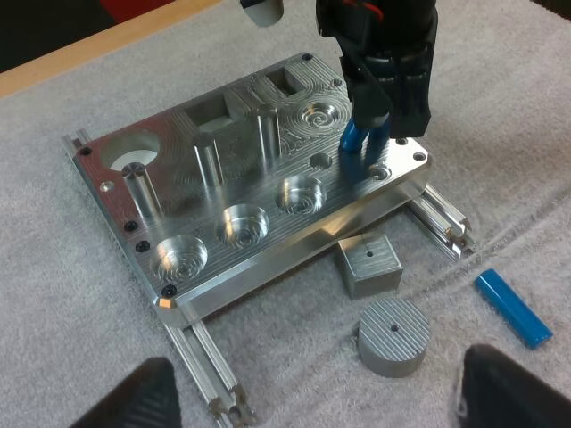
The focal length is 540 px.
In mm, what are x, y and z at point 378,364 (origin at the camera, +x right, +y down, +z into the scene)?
(57, 98, 379)

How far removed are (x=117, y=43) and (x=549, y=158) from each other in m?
0.497

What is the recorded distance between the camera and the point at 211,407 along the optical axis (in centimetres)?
36.1

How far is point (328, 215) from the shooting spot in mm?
410

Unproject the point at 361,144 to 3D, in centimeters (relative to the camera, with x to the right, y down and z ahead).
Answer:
(5.3, -6.5, 44.2)

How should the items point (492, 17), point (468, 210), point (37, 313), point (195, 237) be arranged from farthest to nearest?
point (492, 17), point (468, 210), point (37, 313), point (195, 237)

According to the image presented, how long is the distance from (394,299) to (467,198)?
5.67 inches

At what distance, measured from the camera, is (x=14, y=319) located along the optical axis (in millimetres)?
429

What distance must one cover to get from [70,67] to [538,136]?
1.676ft

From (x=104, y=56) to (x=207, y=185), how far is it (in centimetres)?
30.5

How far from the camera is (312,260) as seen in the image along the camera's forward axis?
1.483ft

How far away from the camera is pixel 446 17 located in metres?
0.656

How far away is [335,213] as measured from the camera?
1.351 feet

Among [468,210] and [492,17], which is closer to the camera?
[468,210]

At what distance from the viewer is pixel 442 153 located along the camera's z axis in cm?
52.0

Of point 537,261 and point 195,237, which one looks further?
point 537,261

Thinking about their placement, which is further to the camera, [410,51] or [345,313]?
[345,313]

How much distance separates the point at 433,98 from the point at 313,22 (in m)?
0.189

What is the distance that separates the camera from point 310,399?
38.1 cm

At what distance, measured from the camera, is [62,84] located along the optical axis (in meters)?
0.608

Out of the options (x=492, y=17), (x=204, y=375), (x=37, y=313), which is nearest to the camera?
(x=204, y=375)

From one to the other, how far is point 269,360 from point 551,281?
0.755 ft

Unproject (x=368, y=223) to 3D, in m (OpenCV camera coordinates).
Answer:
(0.058, -0.001, 0.444)
